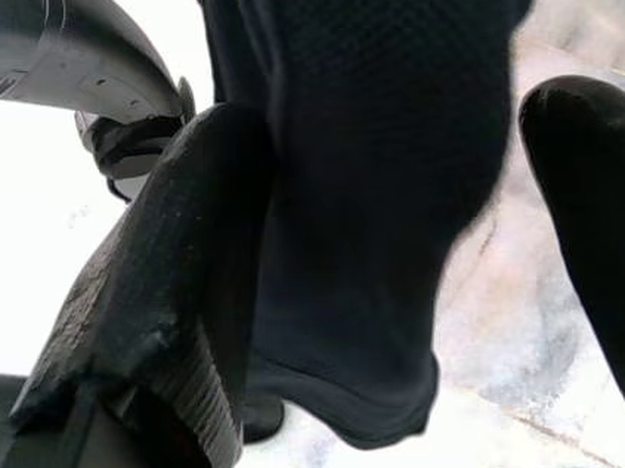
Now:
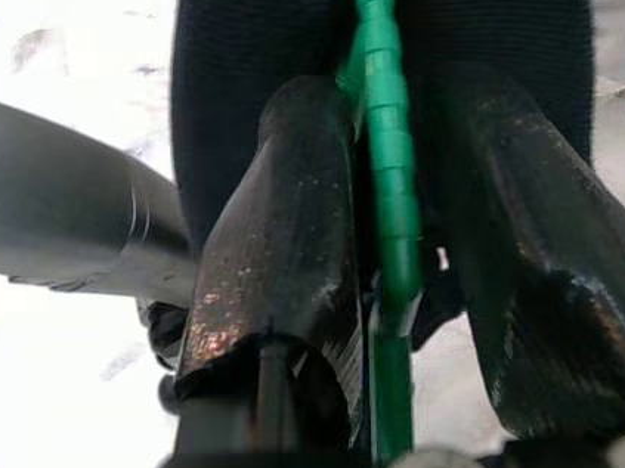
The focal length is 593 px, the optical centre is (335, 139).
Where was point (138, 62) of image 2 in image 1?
out of view
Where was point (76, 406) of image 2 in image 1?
[42, 257]
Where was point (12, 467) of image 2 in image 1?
out of view
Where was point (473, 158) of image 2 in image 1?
on the gripper
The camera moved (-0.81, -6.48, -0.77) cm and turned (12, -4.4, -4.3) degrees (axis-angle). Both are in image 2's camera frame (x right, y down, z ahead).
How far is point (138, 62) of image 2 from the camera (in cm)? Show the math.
Same point in image 1: out of view, so can't triangulate
Estimated depth ≈ 120.2 cm
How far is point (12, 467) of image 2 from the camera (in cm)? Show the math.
Same point in image 1: out of view, so can't triangulate
Estimated depth ≈ 80.0 cm
